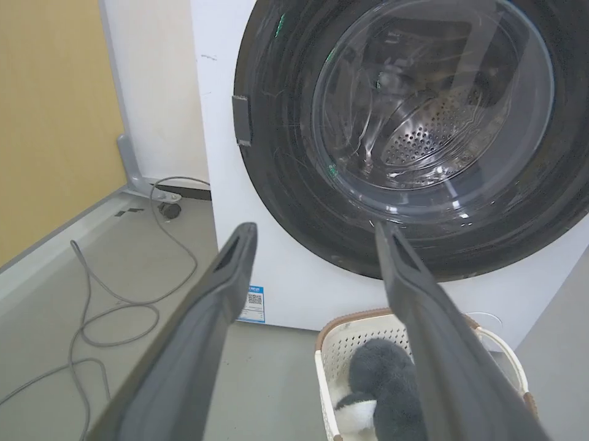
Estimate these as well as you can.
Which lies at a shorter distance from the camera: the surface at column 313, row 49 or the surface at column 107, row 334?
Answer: The surface at column 313, row 49 is the nearer one.
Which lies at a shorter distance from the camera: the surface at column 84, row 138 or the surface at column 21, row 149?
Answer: The surface at column 21, row 149 is the nearer one.
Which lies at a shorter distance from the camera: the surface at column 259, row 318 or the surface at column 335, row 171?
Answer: The surface at column 335, row 171 is the nearer one.
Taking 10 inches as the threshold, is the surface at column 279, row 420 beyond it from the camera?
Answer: Yep
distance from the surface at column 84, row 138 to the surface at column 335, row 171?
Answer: 31.3 inches or so.
